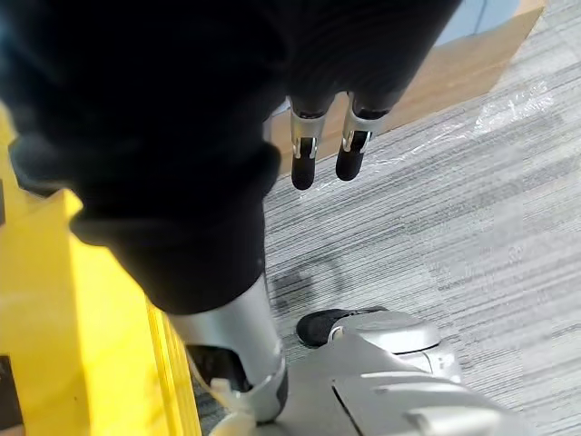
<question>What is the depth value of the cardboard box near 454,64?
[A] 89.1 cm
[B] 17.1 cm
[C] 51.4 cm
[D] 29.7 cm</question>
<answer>[C]</answer>
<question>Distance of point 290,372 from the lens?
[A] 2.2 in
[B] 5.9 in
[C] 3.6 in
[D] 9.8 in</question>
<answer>[B]</answer>
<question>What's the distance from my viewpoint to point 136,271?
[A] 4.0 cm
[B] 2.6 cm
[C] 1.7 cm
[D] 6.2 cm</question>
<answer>[D]</answer>
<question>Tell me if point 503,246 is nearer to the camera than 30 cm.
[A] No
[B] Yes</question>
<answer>[A]</answer>
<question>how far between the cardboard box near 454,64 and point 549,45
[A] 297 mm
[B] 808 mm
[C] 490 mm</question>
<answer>[A]</answer>
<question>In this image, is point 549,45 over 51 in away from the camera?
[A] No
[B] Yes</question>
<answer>[A]</answer>
